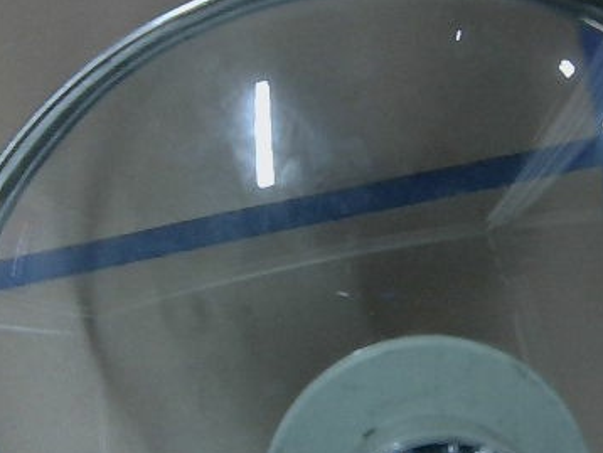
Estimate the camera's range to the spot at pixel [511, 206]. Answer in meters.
About 0.258 m from the camera.
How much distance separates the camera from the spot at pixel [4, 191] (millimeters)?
Depth: 207 mm.
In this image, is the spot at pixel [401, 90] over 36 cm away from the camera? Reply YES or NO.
NO.
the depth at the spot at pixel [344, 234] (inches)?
Its depth is about 10.3 in.
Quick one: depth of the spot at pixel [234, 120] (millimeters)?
About 261 mm.
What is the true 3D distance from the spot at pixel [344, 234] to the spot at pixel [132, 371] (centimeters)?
Best guess: 8.6 cm.
